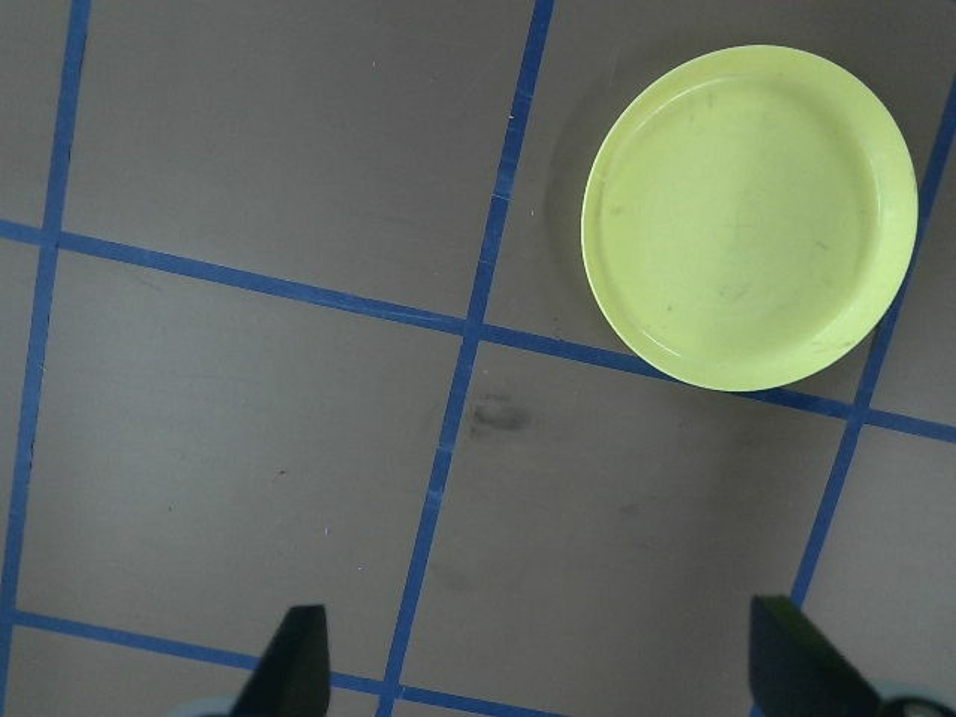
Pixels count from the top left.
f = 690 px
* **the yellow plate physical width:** 18.4cm
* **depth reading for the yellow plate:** 39.1cm
